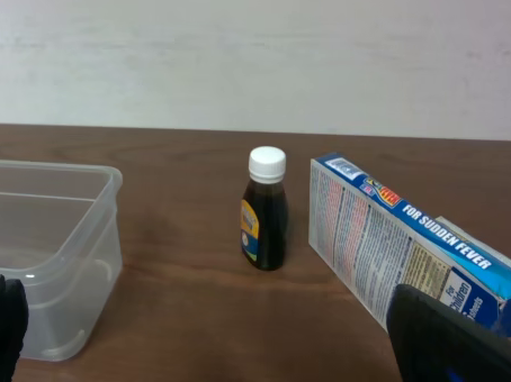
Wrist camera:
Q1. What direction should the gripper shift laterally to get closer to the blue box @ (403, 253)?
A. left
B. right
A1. B

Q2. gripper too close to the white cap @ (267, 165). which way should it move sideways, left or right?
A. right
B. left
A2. B

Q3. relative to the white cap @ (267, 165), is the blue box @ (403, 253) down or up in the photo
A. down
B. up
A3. A

